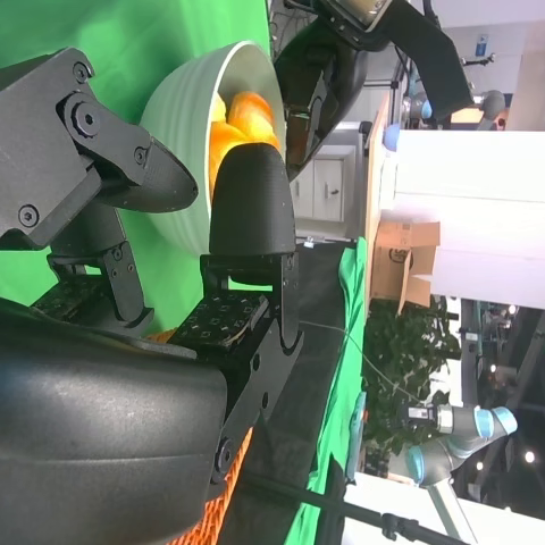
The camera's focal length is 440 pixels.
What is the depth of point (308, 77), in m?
0.392
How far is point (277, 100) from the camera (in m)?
0.410
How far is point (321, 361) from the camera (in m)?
1.090
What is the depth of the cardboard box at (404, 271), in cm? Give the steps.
Physical size ≈ 45.8 cm
Endpoints: (401, 310), (408, 224)
Size in the image = √((408 − 401)² + (310 − 224)²) = 86 px
Distance = focal length × physical size ÷ size in the image = 440 × 45.8 ÷ 86 = 234.3 cm
